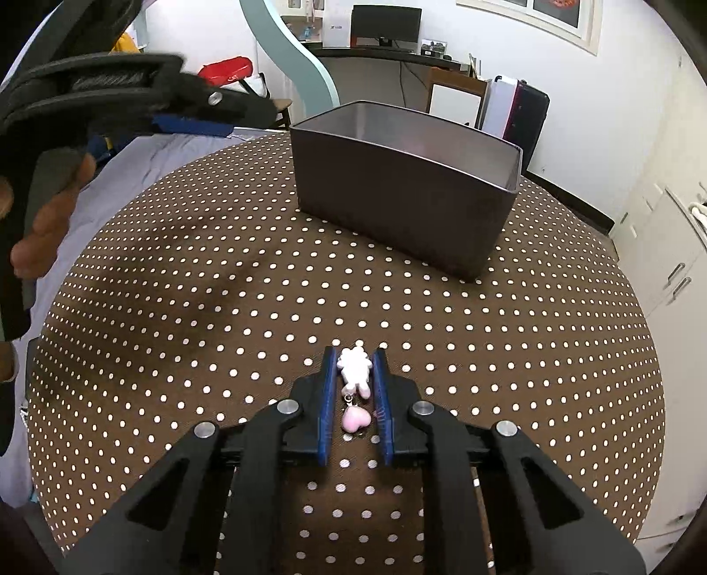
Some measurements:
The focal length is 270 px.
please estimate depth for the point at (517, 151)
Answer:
Approximately 0.155 meters
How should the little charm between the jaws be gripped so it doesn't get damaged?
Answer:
Gently, with light pressure
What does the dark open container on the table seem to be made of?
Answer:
Metal
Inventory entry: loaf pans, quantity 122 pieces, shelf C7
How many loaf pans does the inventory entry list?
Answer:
122 pieces
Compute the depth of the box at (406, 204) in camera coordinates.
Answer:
Approximately 0.147 meters
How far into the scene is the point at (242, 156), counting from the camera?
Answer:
Approximately 0.270 meters
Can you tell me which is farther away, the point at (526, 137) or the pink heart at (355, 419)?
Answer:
The point at (526, 137)
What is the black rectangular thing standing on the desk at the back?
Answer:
A computer monitor
